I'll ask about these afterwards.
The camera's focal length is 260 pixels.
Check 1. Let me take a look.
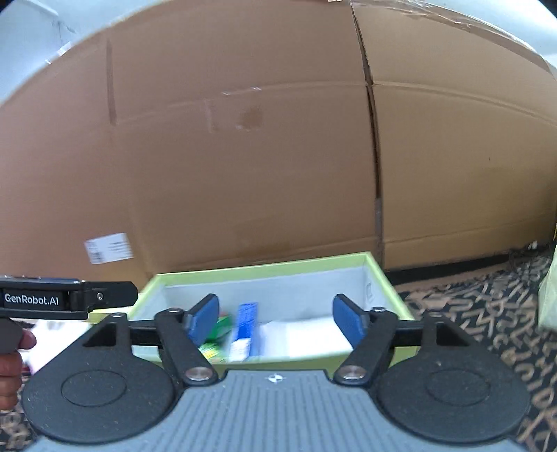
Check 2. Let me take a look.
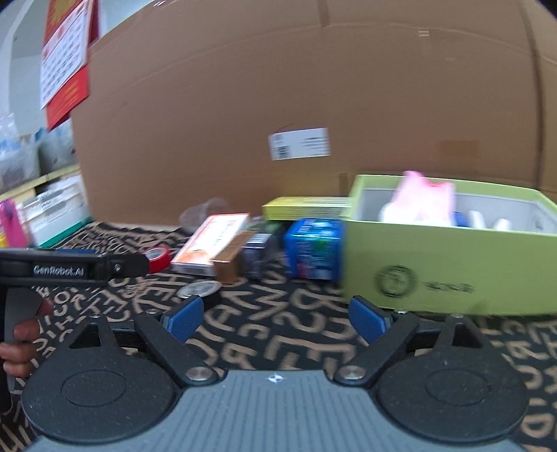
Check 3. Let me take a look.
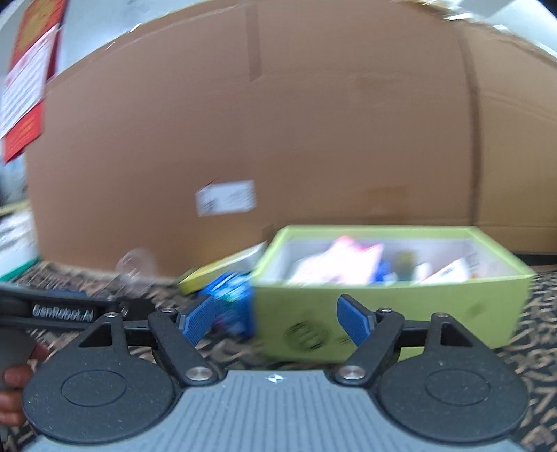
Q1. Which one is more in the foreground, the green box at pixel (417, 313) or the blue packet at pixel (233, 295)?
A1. The green box is in front.

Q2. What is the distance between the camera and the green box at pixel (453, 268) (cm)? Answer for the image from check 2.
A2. 16.5 centimetres or so.

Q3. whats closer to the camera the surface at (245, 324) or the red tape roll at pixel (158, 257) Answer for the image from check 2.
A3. Should be the surface at (245, 324).

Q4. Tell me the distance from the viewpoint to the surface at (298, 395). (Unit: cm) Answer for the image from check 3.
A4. Its depth is about 4.8 centimetres.

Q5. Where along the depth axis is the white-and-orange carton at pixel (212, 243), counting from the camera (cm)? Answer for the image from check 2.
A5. 32.5 centimetres, roughly.

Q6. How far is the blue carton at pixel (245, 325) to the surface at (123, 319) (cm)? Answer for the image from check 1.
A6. Around 19.5 centimetres, point to point.

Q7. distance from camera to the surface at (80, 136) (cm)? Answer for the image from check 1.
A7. That's 27.4 centimetres.

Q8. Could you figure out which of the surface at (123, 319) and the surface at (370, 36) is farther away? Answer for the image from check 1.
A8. The surface at (370, 36).

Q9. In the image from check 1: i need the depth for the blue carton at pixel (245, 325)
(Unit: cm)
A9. About 26.2 centimetres from the camera.

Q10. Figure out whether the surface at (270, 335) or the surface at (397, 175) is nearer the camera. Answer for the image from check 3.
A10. That's the surface at (270, 335).

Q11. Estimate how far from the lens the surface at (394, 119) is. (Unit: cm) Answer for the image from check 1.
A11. Estimated at 29.0 centimetres.

